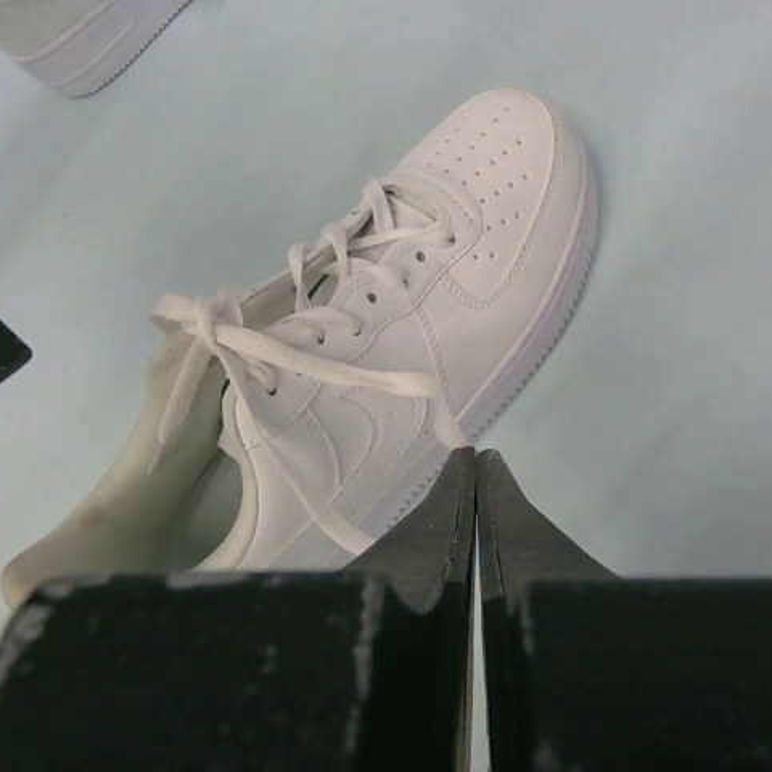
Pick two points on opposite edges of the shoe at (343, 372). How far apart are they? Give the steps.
Real span ≈ 26.5 cm
Edges: (4, 591), (595, 211)
Span in the image = sqrt((595 - 4)^2 + (591 - 211)^2) = 703 px
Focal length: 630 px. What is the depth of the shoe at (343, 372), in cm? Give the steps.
Distance from the camera = focal length * real span / span in the image = 630 * 26.5 / 703 = 23.7 cm
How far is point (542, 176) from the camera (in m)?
0.258
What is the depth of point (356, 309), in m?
0.230
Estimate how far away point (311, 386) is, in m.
0.215
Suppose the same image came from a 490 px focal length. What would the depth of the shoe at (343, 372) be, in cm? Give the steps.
Distance from the camera = focal length * real span / span in the image = 490 * 26.5 / 703 = 18.5 cm
